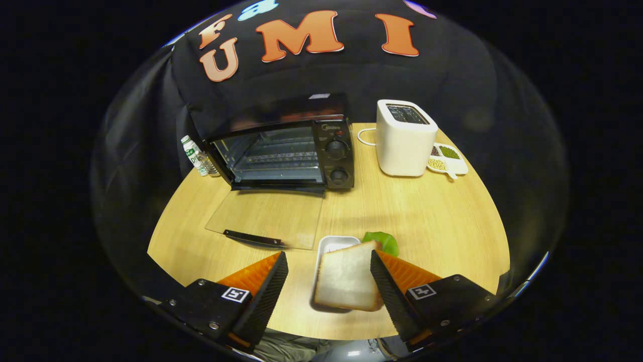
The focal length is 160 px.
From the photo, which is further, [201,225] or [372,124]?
[372,124]

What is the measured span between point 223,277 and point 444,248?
445 millimetres

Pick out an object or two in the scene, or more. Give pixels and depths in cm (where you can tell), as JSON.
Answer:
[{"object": "bread slice", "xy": [347, 275]}, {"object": "toaster oven", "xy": [287, 151], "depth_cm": 46.3}, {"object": "tray", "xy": [333, 243], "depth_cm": 27.0}]

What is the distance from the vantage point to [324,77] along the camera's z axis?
1.687ft

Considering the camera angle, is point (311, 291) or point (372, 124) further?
point (372, 124)

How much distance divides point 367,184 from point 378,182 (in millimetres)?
29

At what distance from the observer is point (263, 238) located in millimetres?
287

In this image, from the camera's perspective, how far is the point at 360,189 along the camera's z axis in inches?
15.16

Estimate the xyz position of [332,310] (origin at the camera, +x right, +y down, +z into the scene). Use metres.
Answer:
(0.010, 0.225, 0.189)

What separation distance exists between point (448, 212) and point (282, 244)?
1.206 feet

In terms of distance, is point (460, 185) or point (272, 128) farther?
point (460, 185)

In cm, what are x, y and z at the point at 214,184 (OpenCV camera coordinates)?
(-38.7, -1.4, 47.4)

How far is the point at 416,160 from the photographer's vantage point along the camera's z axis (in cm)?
34.2

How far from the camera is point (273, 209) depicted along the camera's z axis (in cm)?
36.9

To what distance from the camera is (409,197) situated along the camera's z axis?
34.6 cm

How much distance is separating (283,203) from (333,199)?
4.69 inches

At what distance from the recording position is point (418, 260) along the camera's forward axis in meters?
0.23

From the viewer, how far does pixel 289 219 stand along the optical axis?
0.34 metres
